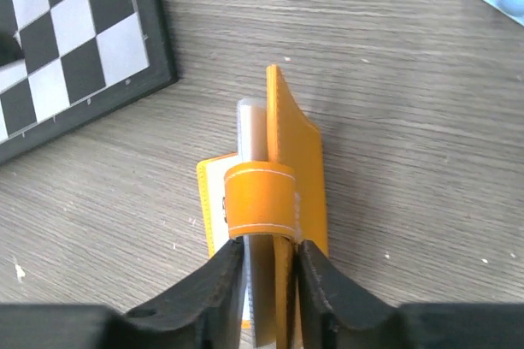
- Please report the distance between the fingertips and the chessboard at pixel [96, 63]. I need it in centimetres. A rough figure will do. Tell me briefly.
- The gap is 18 centimeters.
